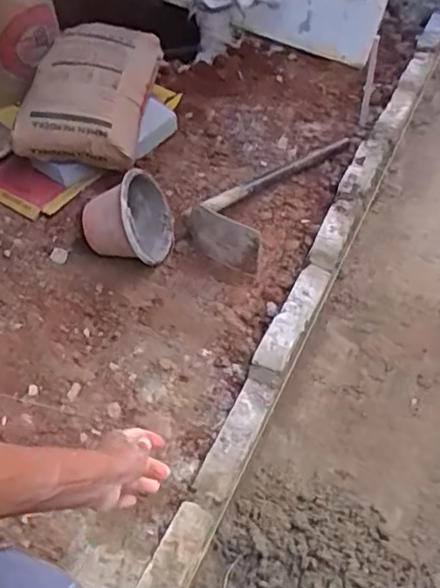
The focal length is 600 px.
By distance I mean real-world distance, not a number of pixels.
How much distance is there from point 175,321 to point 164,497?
0.479m

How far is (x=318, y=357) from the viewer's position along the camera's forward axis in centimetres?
169.7

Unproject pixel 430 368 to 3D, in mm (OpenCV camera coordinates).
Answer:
(590, 209, 1705)

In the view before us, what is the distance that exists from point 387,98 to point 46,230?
1.179 meters

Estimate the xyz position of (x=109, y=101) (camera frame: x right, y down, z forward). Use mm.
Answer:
(-312, -539, 1702)

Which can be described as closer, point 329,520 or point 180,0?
point 329,520

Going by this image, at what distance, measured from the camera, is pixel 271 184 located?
1.870 metres

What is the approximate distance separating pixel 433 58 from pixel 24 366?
1679 millimetres

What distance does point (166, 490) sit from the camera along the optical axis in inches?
51.76

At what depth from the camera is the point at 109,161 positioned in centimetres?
171.6

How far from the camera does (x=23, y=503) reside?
0.507 metres

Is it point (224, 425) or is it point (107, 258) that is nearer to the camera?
point (224, 425)

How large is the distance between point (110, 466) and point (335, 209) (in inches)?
53.34

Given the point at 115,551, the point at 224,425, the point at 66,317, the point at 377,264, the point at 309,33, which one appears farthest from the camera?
the point at 309,33

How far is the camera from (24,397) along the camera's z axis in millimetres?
1466

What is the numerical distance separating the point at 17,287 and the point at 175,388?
55.8 centimetres

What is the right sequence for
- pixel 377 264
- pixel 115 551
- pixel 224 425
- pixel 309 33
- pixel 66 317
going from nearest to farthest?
pixel 115 551 → pixel 224 425 → pixel 66 317 → pixel 377 264 → pixel 309 33

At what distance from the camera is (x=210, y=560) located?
1.319 metres

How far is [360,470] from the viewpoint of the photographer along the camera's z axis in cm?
151.3

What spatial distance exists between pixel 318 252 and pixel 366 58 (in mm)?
768

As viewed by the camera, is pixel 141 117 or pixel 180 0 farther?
pixel 180 0

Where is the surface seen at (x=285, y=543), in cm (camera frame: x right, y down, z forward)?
(14.7, 56.5, 135.2)

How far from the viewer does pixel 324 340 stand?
1726 millimetres
